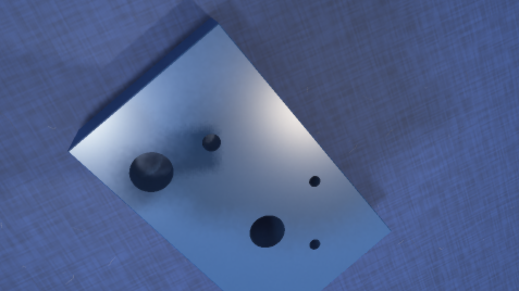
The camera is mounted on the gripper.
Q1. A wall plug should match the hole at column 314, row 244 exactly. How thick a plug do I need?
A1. Roughly 6 millimetres.

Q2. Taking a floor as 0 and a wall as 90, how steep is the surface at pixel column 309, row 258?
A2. Roughly 0 degrees.

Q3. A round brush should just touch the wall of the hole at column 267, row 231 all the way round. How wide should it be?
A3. Roughly 18 millimetres.

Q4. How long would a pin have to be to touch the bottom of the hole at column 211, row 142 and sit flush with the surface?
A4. Roughly 7 millimetres.

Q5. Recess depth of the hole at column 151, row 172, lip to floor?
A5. Roughly 13 millimetres.

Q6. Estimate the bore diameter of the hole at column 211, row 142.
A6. Roughly 9 millimetres.

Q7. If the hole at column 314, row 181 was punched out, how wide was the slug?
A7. Roughly 6 millimetres.

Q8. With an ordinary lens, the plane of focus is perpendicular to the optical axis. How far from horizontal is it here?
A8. Roughly 21 degrees.

